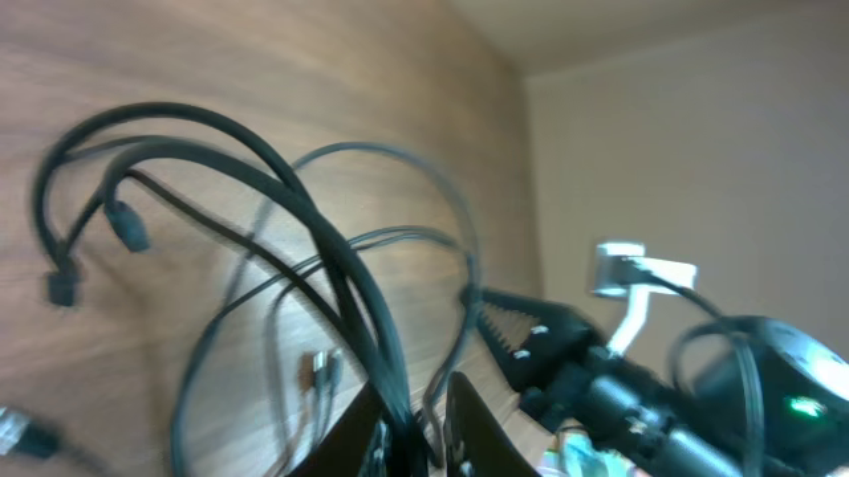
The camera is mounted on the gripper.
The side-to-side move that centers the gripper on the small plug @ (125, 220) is 16.7cm left.
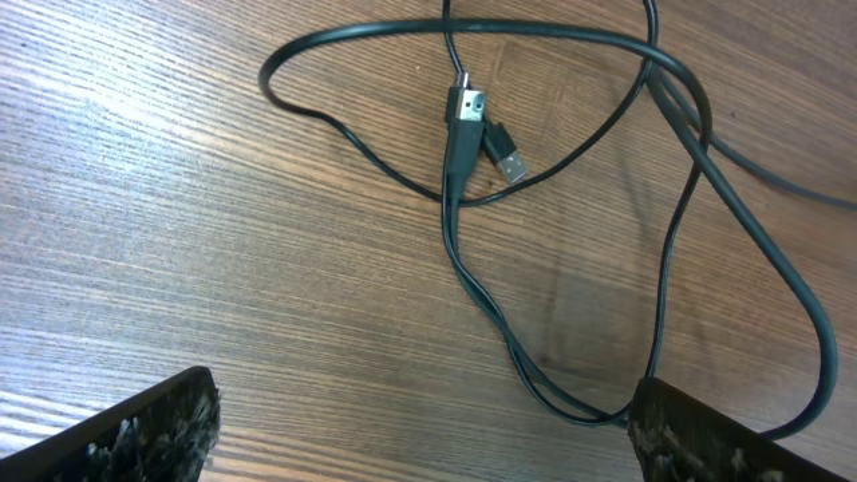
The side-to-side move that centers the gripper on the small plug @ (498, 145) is 3.4cm right.
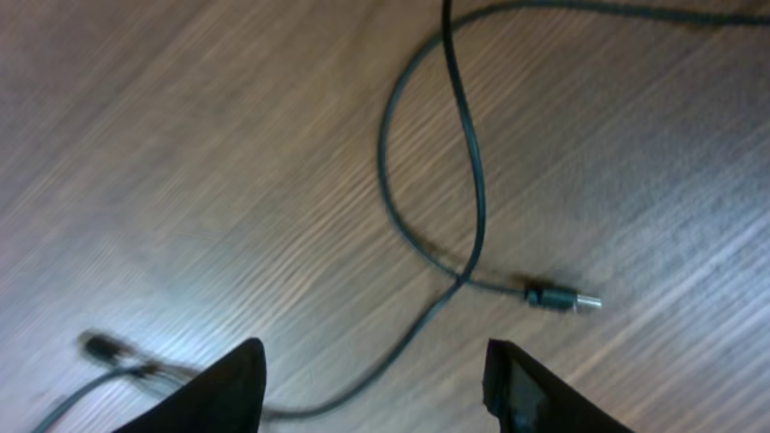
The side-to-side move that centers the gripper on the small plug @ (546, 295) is 7.8cm right.
